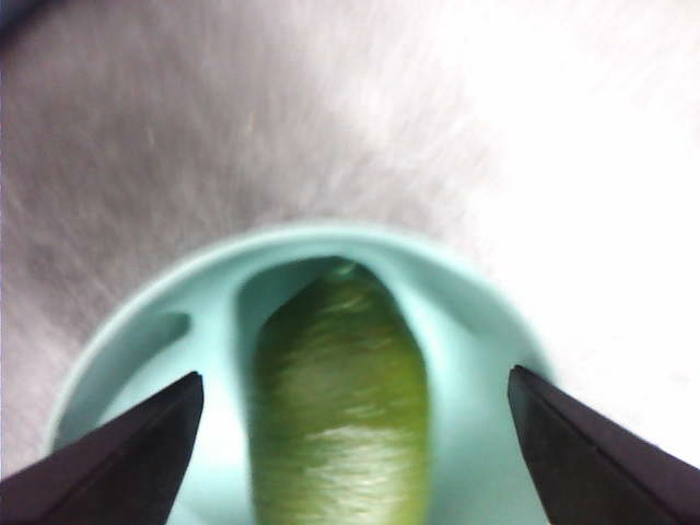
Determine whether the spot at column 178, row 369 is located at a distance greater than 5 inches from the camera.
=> Yes.
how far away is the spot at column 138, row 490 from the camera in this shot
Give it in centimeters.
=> 9.3 centimeters.
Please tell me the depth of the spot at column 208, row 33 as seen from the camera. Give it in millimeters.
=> 145 millimeters.
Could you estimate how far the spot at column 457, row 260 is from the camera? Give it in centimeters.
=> 16.6 centimeters.
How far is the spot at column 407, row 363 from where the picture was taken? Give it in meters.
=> 0.135 meters.
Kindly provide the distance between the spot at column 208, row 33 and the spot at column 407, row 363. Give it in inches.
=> 4.4 inches.
